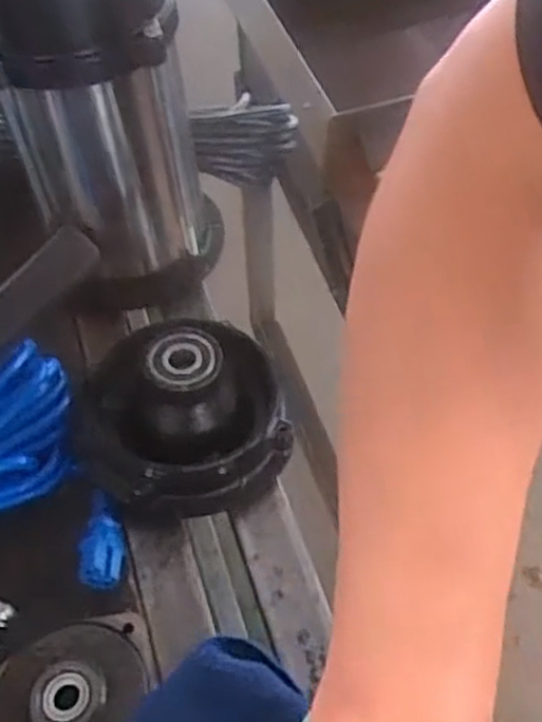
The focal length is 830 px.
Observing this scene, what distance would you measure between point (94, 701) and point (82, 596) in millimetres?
62

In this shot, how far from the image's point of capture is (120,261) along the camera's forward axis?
0.600 meters

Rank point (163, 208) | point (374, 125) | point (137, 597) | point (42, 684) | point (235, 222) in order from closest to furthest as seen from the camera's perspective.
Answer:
point (42, 684) < point (137, 597) < point (163, 208) < point (374, 125) < point (235, 222)

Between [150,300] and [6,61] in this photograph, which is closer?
[6,61]

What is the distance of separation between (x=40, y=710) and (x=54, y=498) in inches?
5.10

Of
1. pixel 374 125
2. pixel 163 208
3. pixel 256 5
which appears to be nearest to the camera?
pixel 163 208

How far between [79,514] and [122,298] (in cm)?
16.5

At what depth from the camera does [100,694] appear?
44.3 cm

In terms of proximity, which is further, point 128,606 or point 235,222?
point 235,222

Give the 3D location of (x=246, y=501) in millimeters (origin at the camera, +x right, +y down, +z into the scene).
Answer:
(-15, 88, 522)

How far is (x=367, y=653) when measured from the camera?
1.014 feet

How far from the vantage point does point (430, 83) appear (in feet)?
0.990

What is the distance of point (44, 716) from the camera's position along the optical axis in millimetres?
432

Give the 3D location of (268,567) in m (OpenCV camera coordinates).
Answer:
(-0.001, 0.121, 0.489)

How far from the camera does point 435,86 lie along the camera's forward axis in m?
0.297

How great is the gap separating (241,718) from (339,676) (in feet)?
0.296

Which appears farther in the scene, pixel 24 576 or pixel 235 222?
pixel 235 222

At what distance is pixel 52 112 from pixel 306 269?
4.296ft

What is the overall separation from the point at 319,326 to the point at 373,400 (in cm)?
161.0

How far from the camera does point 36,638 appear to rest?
1.522 feet

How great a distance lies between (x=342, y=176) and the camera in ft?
2.405

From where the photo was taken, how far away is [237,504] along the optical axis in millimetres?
519

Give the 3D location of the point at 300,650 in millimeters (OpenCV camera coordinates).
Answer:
(16, 160, 462)
